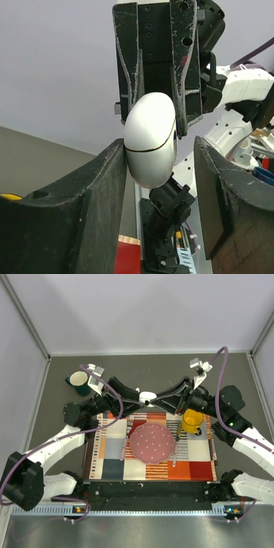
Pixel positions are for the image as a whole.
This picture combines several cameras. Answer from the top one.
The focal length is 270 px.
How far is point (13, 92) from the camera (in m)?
0.757
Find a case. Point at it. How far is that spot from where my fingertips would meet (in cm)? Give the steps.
Where the fingertips would meet: at (159, 143), depth ≈ 14.9 cm
Case: at (151, 139), depth ≈ 12.9 cm
Forward = object depth - fingertip depth = 12.9 - 14.9 = -2.0 cm
Right of the fingertips ≈ -0.4 cm
Down from the fingertips ≈ -0.4 cm
Straight-line distance = sqrt(forward^2 + right^2 + down^2) = sqrt((-2.0)^2 + (-0.4)^2 + (-0.4)^2) = 2.1 cm
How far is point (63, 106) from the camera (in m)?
0.789
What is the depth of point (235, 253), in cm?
7.2
